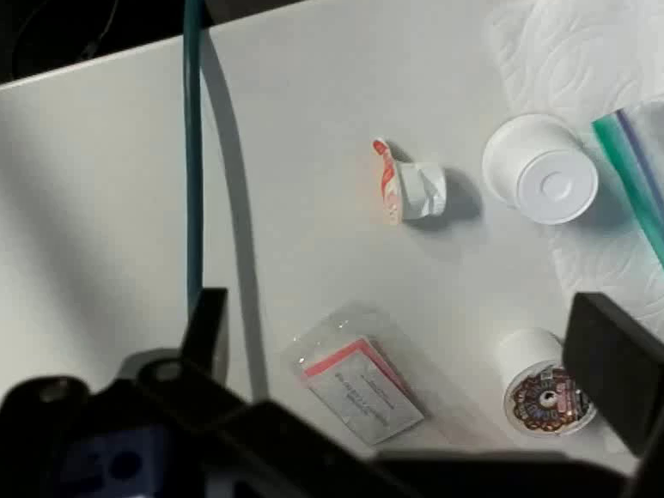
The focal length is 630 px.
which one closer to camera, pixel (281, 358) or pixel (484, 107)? pixel (484, 107)
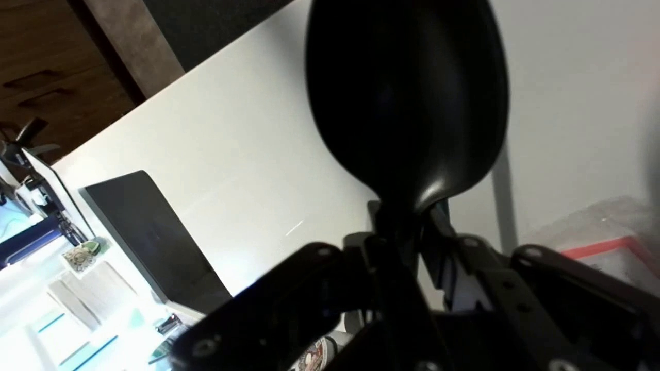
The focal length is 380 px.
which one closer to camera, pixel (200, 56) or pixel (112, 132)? pixel (112, 132)
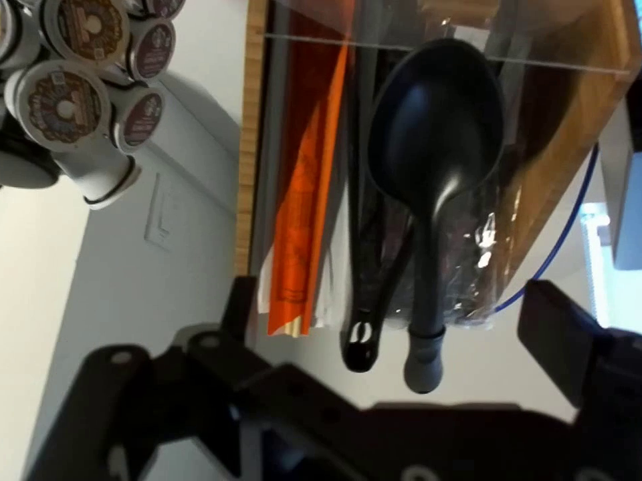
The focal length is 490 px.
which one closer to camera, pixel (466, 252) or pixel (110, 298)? pixel (466, 252)
